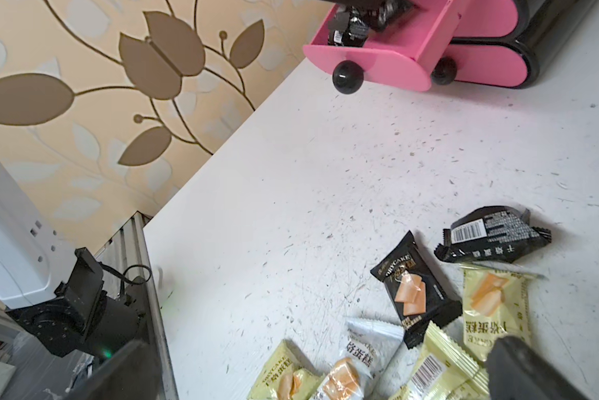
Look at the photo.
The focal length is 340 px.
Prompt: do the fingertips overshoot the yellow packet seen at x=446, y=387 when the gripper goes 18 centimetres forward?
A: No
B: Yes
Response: B

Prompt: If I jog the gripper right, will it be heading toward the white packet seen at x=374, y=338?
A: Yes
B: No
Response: A

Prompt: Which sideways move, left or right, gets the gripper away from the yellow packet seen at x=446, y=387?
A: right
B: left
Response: B

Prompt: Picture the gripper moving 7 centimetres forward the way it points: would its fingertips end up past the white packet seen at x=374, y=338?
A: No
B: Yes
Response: A

